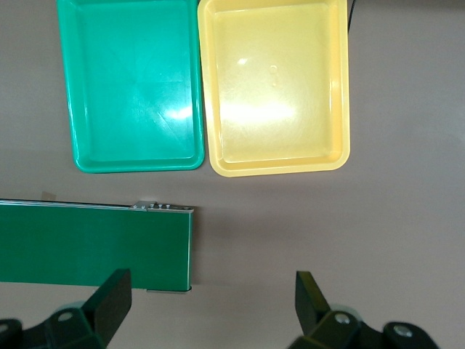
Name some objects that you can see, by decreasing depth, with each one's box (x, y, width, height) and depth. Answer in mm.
- green plastic tray: [57, 0, 147, 173]; 540 mm
- yellow plastic tray: [198, 0, 151, 177]; 537 mm
- green plastic tray: [0, 200, 193, 92]; 510 mm

